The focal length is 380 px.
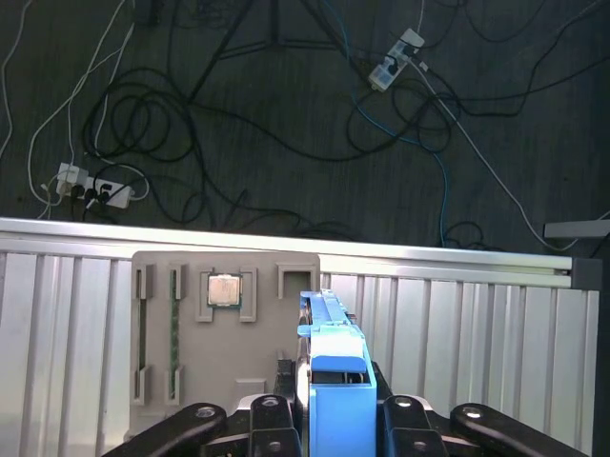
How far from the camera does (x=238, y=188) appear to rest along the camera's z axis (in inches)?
49.14

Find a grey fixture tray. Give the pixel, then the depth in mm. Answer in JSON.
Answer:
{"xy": [229, 325], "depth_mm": 409}

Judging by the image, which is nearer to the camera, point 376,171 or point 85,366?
point 85,366

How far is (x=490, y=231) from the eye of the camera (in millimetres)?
1303

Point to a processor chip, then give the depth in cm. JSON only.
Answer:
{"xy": [222, 288], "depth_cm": 40.0}

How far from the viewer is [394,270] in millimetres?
435

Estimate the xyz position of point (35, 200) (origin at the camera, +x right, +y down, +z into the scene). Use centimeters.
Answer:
(-87.2, -10.6, 120.8)

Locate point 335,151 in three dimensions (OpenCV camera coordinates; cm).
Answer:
(10.2, -27.5, 127.5)

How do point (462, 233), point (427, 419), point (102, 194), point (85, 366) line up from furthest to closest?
point (462, 233)
point (102, 194)
point (85, 366)
point (427, 419)

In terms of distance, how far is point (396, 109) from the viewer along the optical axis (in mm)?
1290

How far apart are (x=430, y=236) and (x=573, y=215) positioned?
0.532 metres

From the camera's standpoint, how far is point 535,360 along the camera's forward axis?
0.442 meters

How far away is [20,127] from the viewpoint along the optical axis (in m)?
1.222

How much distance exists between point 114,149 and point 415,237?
41.04 inches

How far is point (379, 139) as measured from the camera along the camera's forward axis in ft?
4.219

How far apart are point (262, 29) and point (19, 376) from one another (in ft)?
3.990

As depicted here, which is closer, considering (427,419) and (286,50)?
(427,419)

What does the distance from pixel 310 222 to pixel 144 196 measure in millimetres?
549

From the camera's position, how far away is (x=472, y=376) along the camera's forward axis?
1.432 ft
